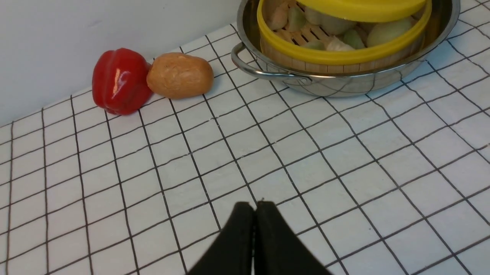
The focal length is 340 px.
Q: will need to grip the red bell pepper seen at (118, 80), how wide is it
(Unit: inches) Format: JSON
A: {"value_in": 2.9}
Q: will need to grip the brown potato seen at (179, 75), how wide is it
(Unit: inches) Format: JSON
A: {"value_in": 3.4}
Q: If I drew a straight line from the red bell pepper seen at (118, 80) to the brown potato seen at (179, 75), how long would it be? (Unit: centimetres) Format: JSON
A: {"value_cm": 8.2}
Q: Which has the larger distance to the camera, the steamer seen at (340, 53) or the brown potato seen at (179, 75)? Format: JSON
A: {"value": "brown potato"}
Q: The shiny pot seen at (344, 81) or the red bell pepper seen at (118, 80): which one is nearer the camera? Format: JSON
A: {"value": "shiny pot"}
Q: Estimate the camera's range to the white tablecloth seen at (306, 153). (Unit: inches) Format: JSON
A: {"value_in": 16.1}
